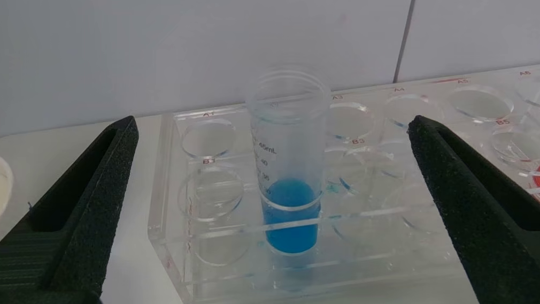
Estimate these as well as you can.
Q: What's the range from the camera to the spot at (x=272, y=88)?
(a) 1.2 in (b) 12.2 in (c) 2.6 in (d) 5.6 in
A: (b) 12.2 in
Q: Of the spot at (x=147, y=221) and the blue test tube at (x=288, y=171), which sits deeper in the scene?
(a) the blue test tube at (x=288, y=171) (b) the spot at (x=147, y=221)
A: (b) the spot at (x=147, y=221)
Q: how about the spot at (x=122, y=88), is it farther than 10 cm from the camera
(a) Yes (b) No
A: (a) Yes
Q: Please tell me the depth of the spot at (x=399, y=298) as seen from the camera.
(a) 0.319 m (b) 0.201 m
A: (b) 0.201 m
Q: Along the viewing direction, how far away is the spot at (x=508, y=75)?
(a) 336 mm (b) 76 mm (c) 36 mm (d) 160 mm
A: (a) 336 mm
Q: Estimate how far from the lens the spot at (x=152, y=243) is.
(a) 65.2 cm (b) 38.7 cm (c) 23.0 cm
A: (c) 23.0 cm
